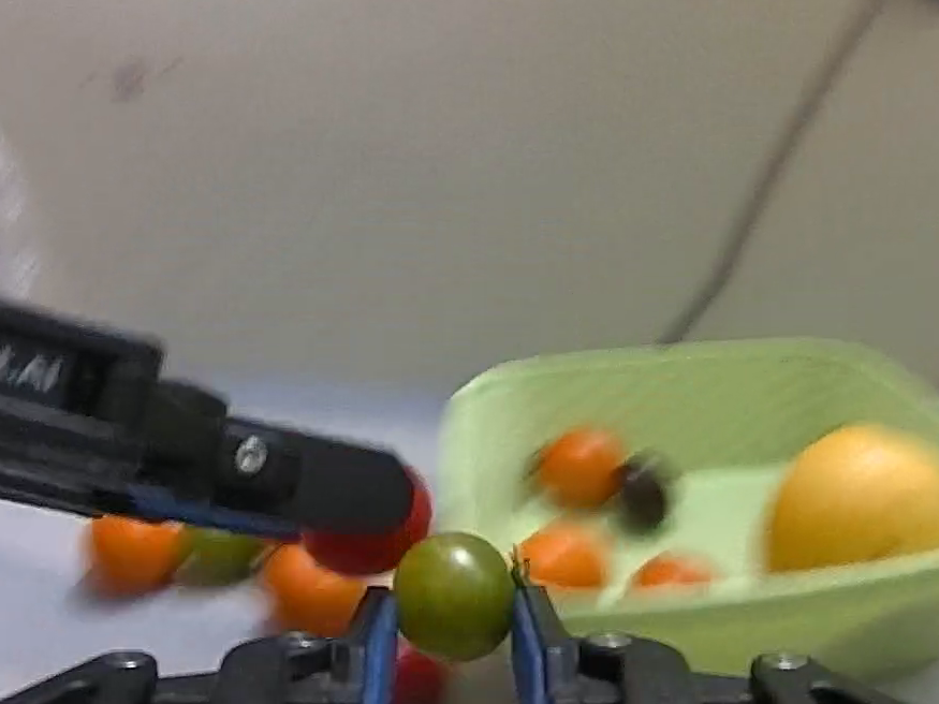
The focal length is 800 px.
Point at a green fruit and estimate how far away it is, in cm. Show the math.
Pixel: (455, 596)
Endpoints: (454, 532), (454, 662)
Size in the image = 662 - 532 = 130 px
Physical size ~ 2.2 cm
Depth = focal length * physical size / size in the image = 800 * 2.2 / 130 = 13.5 cm
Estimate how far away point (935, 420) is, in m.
0.240
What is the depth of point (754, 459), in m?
0.333
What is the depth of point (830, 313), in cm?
40.6
